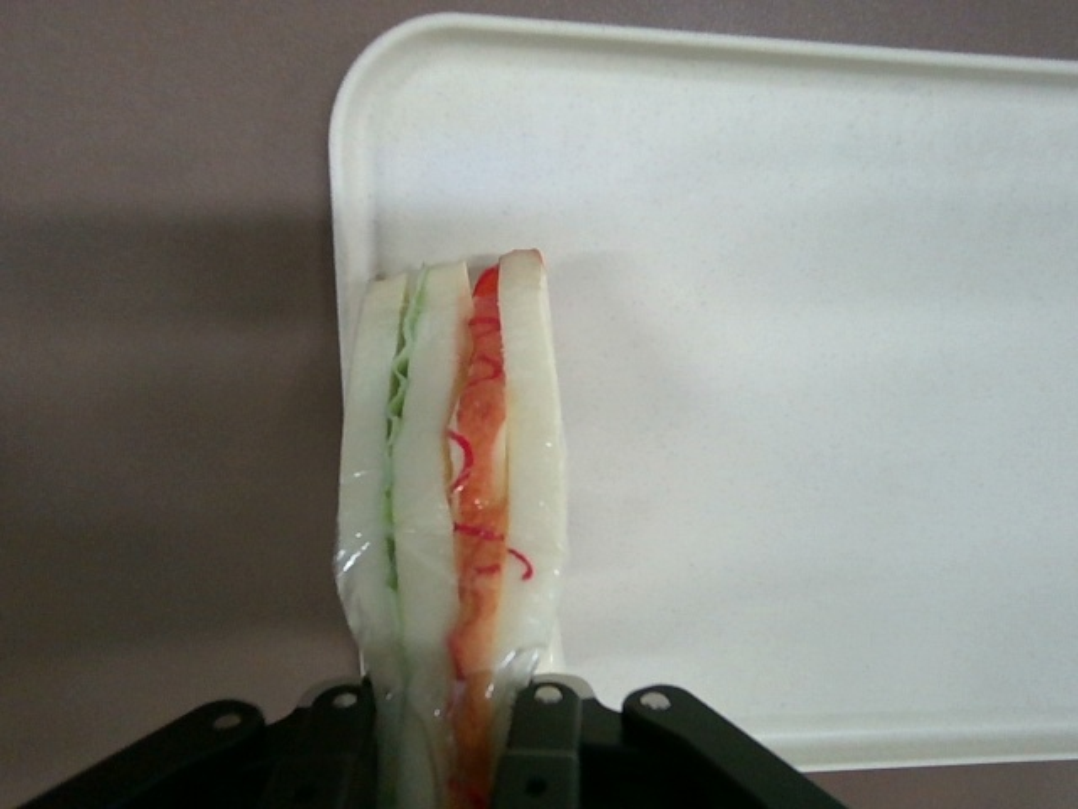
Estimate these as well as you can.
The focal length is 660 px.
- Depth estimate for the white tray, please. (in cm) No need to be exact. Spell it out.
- Twenty-two centimetres
